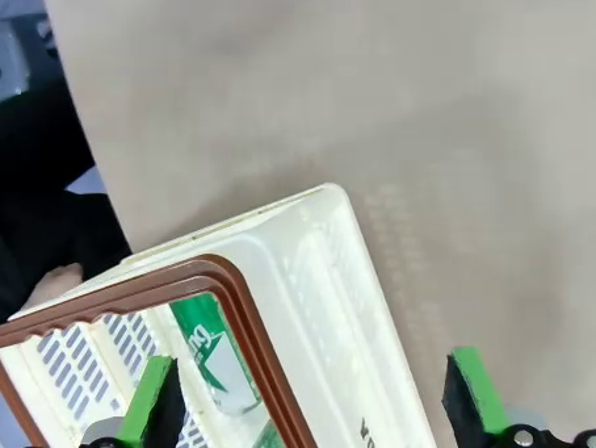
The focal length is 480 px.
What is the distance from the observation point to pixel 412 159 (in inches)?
14.36

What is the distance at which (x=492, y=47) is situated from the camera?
32.2 cm

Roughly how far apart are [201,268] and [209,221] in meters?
0.233

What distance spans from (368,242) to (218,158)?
15.1 cm

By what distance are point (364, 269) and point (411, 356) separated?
103 millimetres

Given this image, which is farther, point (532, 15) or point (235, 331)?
point (532, 15)

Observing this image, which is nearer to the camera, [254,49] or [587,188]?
[587,188]

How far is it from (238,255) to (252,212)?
7.92 inches

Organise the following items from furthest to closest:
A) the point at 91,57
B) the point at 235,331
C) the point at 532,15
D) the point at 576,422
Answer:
the point at 91,57 > the point at 576,422 > the point at 532,15 > the point at 235,331

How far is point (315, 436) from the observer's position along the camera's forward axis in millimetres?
221

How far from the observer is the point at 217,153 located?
16.50 inches

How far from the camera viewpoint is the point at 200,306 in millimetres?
412

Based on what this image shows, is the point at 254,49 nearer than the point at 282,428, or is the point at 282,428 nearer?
the point at 282,428

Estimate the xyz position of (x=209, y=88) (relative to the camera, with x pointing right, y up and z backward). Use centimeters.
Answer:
(-7.9, 11.9, -40.5)

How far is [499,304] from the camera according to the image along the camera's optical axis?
0.370m

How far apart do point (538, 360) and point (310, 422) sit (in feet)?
0.836

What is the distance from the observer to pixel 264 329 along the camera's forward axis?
0.211m

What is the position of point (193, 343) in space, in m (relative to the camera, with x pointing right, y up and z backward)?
(-0.095, -0.108, -0.418)

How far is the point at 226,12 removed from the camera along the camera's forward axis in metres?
0.382

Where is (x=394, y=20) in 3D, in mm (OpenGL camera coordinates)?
(74, 158, -340)

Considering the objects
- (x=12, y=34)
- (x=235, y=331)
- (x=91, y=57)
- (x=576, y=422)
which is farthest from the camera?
(x=12, y=34)

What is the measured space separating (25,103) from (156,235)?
507 mm

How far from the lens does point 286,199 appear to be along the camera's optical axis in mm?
408
